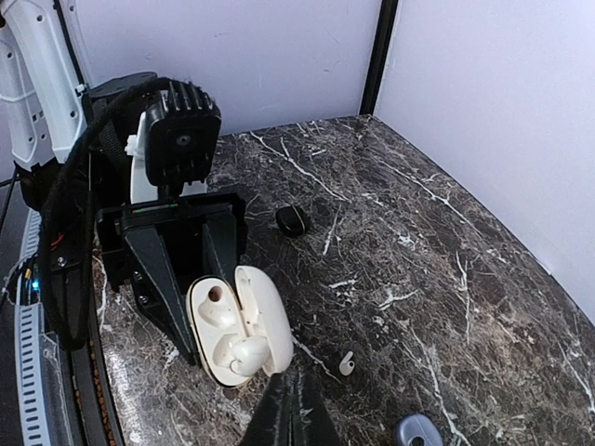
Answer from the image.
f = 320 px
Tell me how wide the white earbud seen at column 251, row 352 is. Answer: 1.5 cm
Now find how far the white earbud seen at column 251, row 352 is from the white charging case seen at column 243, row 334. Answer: 1.6 cm
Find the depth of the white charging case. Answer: 13.8 cm
